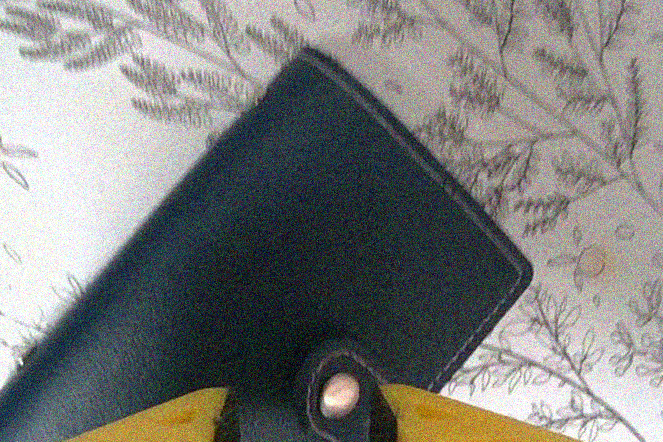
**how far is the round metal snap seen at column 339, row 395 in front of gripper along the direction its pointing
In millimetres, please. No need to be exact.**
16 mm forward.

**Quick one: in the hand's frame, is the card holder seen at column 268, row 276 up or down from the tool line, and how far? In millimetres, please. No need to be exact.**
Around 9 mm up, I think.

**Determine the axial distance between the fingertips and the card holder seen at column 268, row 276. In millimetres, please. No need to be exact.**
Around 30 mm to go.

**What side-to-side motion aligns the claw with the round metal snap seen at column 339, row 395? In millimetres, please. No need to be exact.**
It's 7 mm to the right.

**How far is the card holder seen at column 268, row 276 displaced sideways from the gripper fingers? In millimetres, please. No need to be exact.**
About 8 mm to the left, I think.

